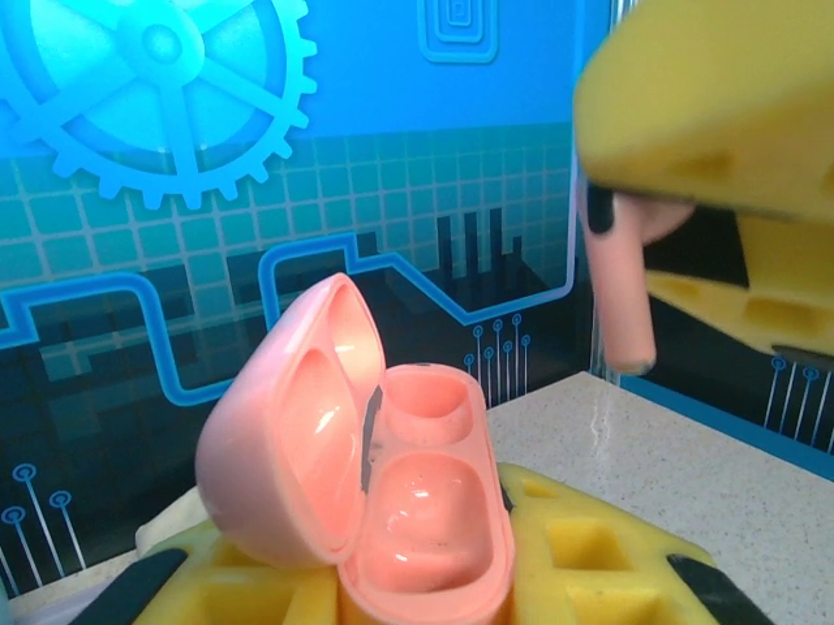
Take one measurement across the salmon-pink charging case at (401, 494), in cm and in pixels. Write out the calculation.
True size ≈ 4.0 cm
Endpoints: (240, 373), (511, 576)
Size in pixels = √((511 - 240)² + (576 - 373)²) = 339 px
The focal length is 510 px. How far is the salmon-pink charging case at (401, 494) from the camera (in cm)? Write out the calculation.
Distance from the camera = focal length × true size / size in pixels = 510 × 4.0 / 339 = 6.0 cm
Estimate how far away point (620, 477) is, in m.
0.60
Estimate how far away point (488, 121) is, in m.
0.65
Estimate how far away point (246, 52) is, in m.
0.49
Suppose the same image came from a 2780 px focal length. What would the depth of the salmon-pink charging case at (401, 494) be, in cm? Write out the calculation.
Distance from the camera = focal length × true size / size in pixels = 2780 × 4.0 / 339 = 32.8 cm
